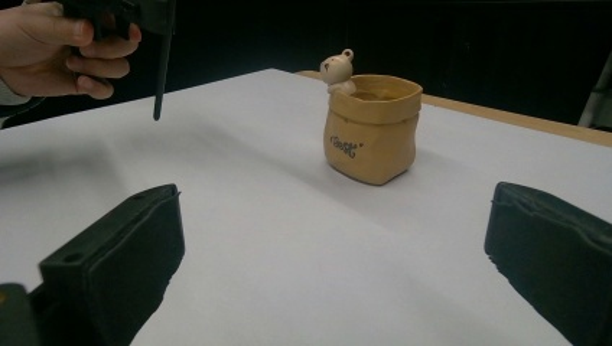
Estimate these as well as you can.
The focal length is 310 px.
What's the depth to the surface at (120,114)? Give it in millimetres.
490 millimetres
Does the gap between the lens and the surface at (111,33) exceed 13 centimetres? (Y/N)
Y
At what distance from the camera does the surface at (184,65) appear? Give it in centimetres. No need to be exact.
120 centimetres
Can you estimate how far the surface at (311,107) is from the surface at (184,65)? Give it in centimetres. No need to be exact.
92 centimetres
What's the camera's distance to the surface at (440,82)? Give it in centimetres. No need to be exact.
155 centimetres
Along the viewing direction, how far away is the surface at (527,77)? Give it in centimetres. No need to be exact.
145 centimetres
